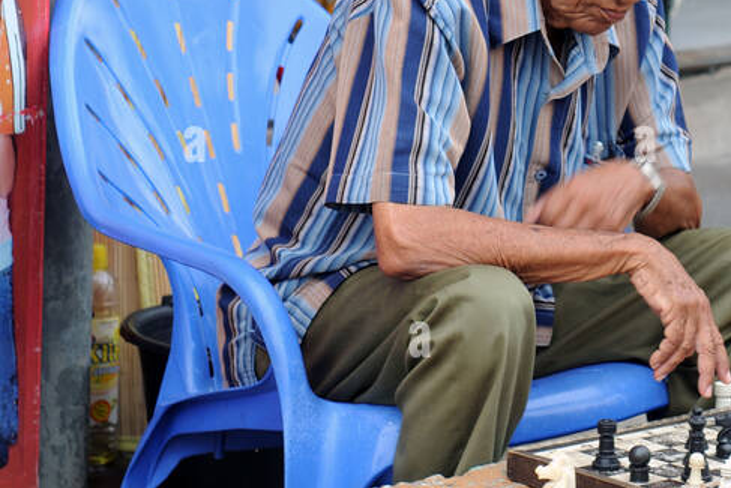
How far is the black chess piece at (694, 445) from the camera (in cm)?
687.1
